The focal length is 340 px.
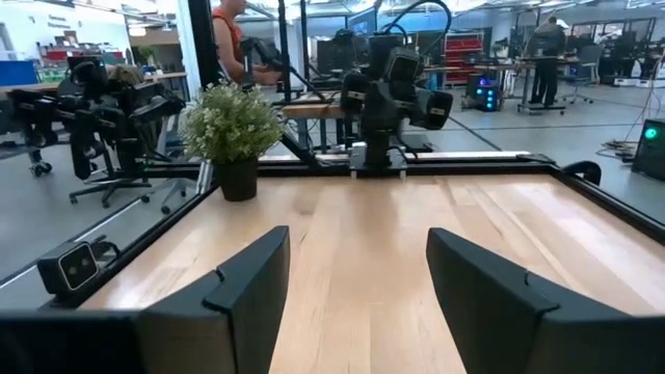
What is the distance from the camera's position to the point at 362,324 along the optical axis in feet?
1.093

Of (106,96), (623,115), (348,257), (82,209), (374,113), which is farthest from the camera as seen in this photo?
(623,115)

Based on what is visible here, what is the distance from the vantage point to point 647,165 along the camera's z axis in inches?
118.19

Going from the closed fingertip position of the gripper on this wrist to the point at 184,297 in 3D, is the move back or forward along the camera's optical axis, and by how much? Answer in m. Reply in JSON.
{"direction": "back", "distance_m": 0.047}

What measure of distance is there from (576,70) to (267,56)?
5796 mm

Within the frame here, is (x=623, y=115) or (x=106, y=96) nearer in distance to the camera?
(x=106, y=96)

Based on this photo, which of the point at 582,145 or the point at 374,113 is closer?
the point at 374,113

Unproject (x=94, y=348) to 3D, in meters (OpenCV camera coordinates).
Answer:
(-0.024, 0.017, 0.035)

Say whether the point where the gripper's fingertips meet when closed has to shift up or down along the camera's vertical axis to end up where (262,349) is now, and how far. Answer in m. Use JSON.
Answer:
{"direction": "down", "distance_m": 0.019}

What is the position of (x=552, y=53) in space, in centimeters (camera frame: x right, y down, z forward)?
(355.1, -212.2, 534.8)

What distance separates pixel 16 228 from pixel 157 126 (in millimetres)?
2673

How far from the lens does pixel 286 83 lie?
216.1 centimetres

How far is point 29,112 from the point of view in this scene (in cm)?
62.1

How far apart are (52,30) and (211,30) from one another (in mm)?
4914

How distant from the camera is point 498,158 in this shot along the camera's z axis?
2.578 ft

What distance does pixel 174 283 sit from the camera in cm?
41.3

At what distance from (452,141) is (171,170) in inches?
158.41

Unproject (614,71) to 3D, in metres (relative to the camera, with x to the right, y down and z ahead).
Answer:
(4.646, -1.877, 5.459)

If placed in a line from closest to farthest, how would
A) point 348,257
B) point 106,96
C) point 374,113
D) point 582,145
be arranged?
point 348,257
point 374,113
point 106,96
point 582,145

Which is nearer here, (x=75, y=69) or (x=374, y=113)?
(x=374, y=113)

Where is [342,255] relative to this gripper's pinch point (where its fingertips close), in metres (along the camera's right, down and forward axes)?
(0.005, 0.075, 0.347)

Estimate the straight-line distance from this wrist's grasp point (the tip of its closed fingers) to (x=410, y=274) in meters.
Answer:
0.321

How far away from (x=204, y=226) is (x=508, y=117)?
5991 millimetres

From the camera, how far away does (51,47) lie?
4131mm

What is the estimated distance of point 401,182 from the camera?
0.716m

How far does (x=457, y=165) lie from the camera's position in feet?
2.447

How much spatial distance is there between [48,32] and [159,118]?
15.415 ft
